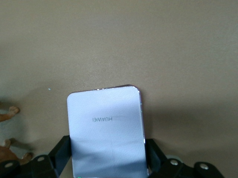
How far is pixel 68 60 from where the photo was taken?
16.3 cm

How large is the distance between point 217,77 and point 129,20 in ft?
0.35

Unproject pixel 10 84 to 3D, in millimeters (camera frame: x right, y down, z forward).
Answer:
(-132, -6, 172)

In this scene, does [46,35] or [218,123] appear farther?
[46,35]

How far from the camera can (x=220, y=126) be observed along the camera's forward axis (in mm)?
137

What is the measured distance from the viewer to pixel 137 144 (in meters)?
0.13

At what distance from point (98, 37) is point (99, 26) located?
0.039ft

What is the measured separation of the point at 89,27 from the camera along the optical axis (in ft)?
0.53

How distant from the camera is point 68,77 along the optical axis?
16.2cm

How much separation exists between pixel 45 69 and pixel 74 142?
0.298ft

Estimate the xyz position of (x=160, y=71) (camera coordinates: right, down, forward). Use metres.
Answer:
(0.041, -0.019, 0.148)

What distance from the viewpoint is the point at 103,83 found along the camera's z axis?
156 millimetres

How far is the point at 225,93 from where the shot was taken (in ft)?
0.45

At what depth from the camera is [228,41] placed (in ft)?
0.46

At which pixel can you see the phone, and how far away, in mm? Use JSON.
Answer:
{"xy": [107, 129], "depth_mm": 137}

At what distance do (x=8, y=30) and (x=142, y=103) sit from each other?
186 mm

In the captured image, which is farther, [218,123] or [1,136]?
[1,136]
